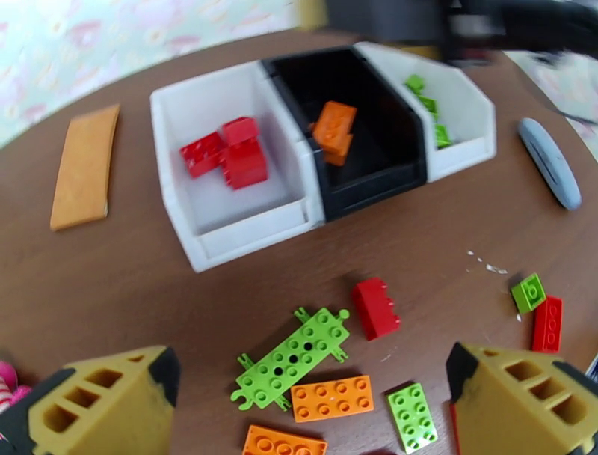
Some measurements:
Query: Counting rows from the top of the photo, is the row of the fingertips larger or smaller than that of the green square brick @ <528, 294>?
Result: larger
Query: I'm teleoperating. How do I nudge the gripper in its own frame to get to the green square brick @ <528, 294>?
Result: 236 millimeters to the right, 109 millimeters down and 135 millimeters forward
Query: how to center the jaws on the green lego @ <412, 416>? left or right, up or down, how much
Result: 89 millimeters to the right and 167 millimeters down
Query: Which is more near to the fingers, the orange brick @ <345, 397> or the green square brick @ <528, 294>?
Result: the orange brick
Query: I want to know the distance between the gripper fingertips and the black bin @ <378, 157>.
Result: approx. 295 millimeters
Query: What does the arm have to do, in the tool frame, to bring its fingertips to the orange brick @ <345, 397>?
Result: 29 millimeters to the right, 141 millimeters down and 69 millimeters forward
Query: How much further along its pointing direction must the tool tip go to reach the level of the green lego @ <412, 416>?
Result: approx. 54 millimeters
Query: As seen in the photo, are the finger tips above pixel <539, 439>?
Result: yes
